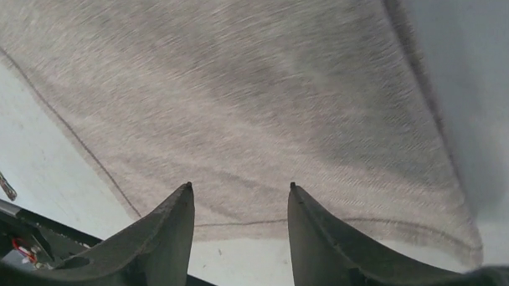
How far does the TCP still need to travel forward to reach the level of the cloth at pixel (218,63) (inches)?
2.3 inches

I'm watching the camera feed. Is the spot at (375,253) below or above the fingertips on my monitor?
below

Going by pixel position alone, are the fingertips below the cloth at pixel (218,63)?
yes

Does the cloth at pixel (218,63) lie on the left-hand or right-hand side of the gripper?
left

